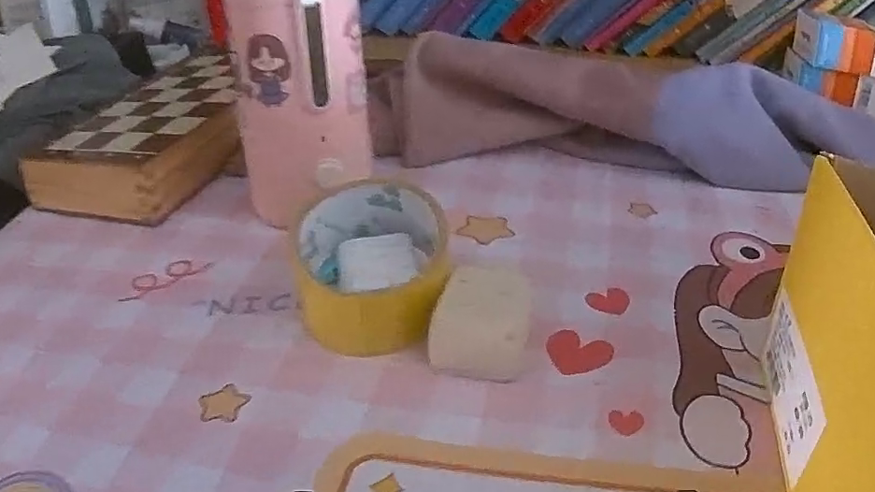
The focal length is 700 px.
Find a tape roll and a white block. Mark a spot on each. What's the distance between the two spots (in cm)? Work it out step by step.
Tape roll: pixel (392, 319), depth: about 33.5 cm
White block: pixel (480, 324), depth: about 32.6 cm
Difference across the image: about 4.2 cm
Depth difference = 33.5 - 32.6 = 0.9 cm
Total distance = sqrt(difference across the image^2 + depth difference^2) = sqrt(4.2^2 + 0.9^2) = 4.3 cm
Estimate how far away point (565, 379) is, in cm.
33.8
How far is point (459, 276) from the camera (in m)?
0.352
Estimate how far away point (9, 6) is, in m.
0.691
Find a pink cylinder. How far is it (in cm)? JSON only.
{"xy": [293, 20], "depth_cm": 35.3}
